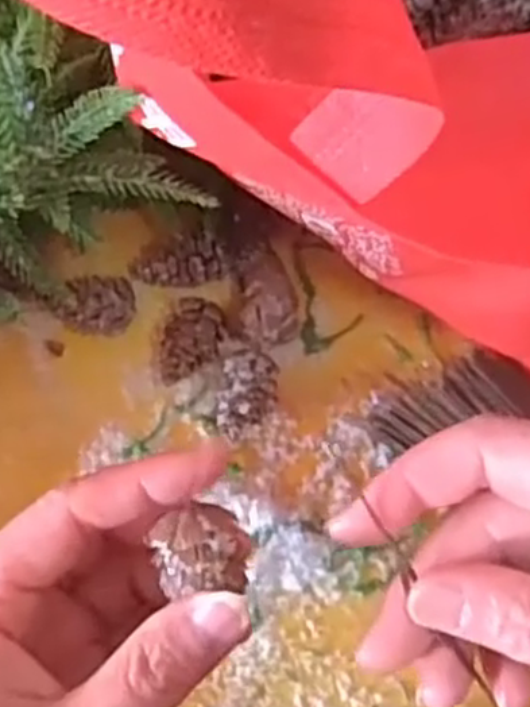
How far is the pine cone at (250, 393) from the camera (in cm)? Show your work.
Edge pixels: (247, 346), (238, 438)
True size ≈ 3.5 cm
Size in the image = √((247 - 238)² + (438 - 346)²) = 92 px
Focal length ≈ 1000 px
Depth = focal length · true size / size in the image = 1000 · 3.5 / 92 = 38.0 cm
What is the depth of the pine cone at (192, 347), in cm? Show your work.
Edge pixels: (187, 297), (187, 379)
True size ≈ 3.1 cm
Size in the image = 379 - 297 = 82 px
Depth = focal length · true size / size in the image = 1000 · 3.1 / 82 = 37.8 cm
